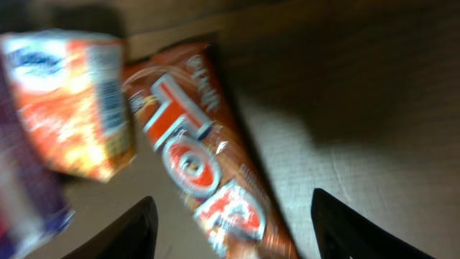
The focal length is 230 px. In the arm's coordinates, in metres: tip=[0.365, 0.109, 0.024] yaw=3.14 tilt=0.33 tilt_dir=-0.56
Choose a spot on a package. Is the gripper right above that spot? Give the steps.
Package: at (62, 64)
Spot straight below the gripper: (237, 194)
Error right in the picture ≈ -0.084 m
Error up in the picture ≈ 0.059 m
Picture right, in the arm's axes = (cos(yaw), sin(yaw)) = (cos(3.14), sin(3.14)) = (-1.000, 0.002)
Picture up, in the arm's axes = (-sin(yaw), cos(yaw)) = (-0.002, -1.000)
Move = error right · picture right + error up · picture up = -0.084 · (-1.000, 0.002) + 0.059 · (-0.002, -1.000) = (0.084, -0.059) m
Goal = tip + move = (0.365, 0.109) + (0.084, -0.059) = (0.449, 0.050) m
Length of the move = √(0.084² + (-0.059)²) = 0.103 m
Lined up (within 0.02 m)? 0.103 ≥ 0.02, so no
